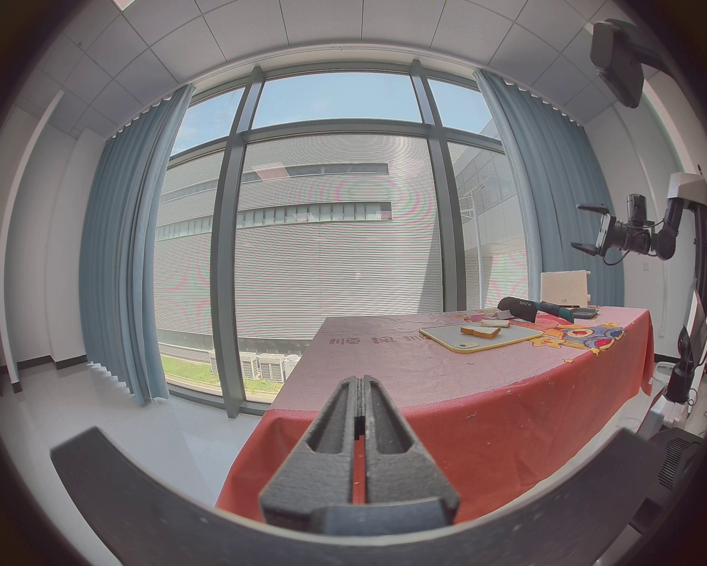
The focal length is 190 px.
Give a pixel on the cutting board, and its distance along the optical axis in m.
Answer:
[516,335], 0.336 m

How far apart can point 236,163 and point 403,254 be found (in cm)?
138.7

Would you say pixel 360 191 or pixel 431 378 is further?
pixel 360 191

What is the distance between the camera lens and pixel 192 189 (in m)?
1.167

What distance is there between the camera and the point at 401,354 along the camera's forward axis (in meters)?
0.322

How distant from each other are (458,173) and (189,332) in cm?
241.7

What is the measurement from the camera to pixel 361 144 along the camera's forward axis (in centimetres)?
123.9

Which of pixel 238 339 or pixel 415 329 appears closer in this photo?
pixel 415 329

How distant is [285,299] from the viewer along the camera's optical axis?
122.7cm

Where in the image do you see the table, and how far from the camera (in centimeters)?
(413, 362), 28.0 centimeters

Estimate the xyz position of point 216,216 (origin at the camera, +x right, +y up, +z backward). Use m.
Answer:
(-0.893, 0.418, -1.038)

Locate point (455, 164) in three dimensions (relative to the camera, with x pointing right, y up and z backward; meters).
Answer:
(0.774, 0.901, -1.236)

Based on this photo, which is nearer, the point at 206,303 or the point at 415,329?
the point at 415,329

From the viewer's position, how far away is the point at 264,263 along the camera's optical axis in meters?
1.223

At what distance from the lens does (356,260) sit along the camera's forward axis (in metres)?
1.235

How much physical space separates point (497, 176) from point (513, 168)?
0.205 meters

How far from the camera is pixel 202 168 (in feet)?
3.822

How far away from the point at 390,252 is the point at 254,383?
1372mm

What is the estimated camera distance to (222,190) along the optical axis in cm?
104.4
